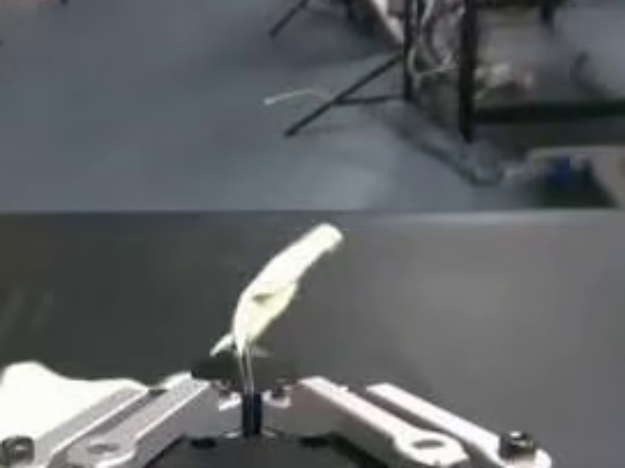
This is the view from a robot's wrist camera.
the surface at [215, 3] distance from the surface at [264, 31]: 58cm
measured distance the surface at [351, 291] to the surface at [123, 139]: 218cm
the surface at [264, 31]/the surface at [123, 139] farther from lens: the surface at [264, 31]
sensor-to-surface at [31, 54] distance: 322cm
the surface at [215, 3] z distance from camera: 367cm
